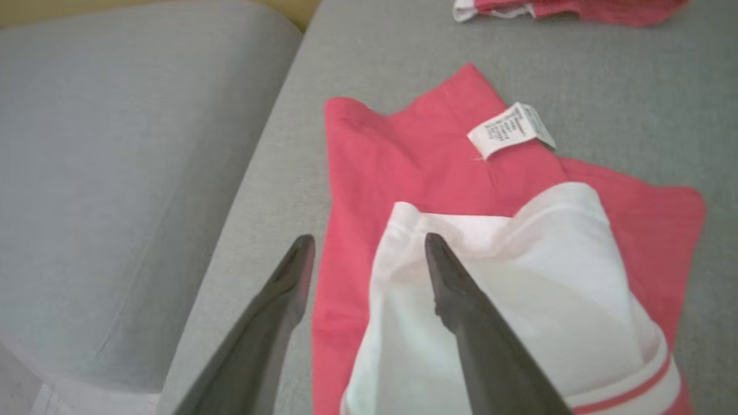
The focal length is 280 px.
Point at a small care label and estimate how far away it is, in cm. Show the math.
Position in the image: (509, 130)
Edge pixels: (483, 157), (542, 121)
Size in pixels = sqrt((542 - 483)^2 + (157 - 121)^2) = 69 px
True size ≈ 5.0 cm
Depth = focal length * true size / size in pixels = 280 * 5.0 / 69 = 20.3 cm
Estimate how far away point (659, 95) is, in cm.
19.0
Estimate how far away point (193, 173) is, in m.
0.338
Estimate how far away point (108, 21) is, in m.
0.531
